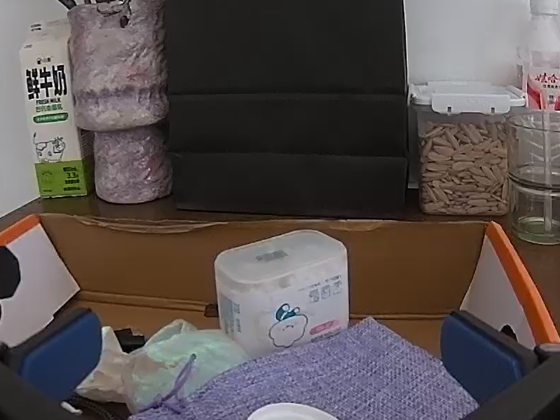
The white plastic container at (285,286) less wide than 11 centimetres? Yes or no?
yes

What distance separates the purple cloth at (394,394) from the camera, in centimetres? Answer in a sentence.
The purple cloth at (394,394) lies at roughly 21.2 centimetres from the camera.

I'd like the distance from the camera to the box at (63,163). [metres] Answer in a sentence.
The depth of the box at (63,163) is 0.638 metres.

